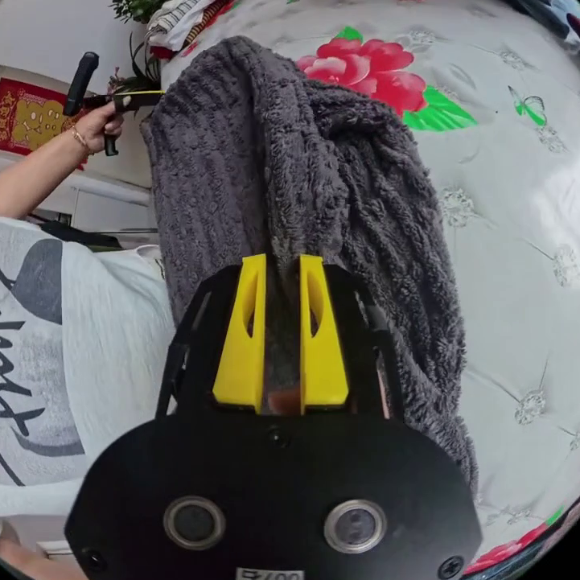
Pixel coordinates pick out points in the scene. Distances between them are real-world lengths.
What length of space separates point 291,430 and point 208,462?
0.069 ft

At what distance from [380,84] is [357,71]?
41 mm

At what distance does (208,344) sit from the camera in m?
0.075

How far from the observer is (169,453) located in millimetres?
43

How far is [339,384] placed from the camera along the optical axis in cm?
6.7

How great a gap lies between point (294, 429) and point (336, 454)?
12mm

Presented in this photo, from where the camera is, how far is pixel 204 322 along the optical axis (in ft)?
0.268

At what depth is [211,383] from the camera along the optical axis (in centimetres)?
6.5

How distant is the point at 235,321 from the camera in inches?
3.28

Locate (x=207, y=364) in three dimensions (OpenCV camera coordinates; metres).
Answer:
(-0.026, 0.025, 0.070)

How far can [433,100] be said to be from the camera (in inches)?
6.04

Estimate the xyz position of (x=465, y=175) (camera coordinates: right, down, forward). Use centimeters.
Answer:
(15.7, -9.3, 14.9)

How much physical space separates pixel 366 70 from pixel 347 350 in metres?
0.309

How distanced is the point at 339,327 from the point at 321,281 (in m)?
0.024

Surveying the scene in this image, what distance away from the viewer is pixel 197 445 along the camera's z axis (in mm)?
46

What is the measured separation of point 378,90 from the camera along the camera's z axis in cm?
18.0

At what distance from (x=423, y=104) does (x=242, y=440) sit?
28.9 cm

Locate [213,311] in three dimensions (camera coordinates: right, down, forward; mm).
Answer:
(-30, 9, 86)
